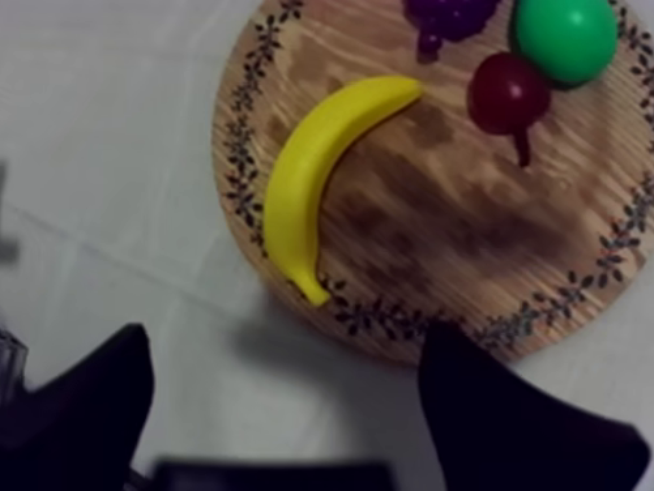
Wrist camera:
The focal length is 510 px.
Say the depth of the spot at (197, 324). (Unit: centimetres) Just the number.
33.9
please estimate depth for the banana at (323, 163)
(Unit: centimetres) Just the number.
29.5
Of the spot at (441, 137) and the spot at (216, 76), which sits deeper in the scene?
spot at (216, 76)
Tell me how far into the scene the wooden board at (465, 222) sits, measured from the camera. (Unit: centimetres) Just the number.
29.8
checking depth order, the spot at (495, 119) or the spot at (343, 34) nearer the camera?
spot at (495, 119)
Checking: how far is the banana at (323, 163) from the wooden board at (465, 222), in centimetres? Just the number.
9.2
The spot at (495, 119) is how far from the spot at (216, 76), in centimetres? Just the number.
20.7
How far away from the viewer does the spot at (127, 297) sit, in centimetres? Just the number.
35.8
